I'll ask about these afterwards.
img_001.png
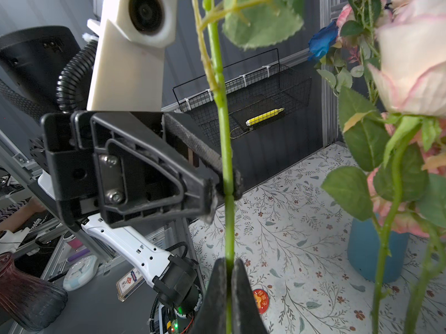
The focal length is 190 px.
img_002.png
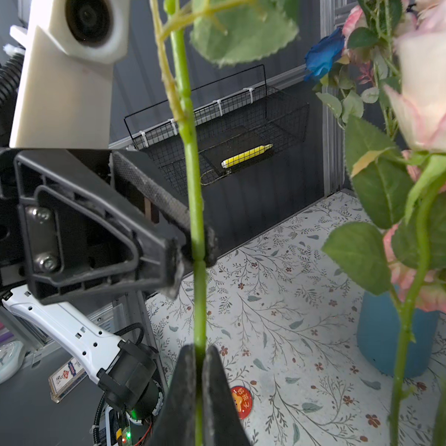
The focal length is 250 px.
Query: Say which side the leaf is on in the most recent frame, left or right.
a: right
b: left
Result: a
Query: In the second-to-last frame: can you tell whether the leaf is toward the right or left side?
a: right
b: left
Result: a
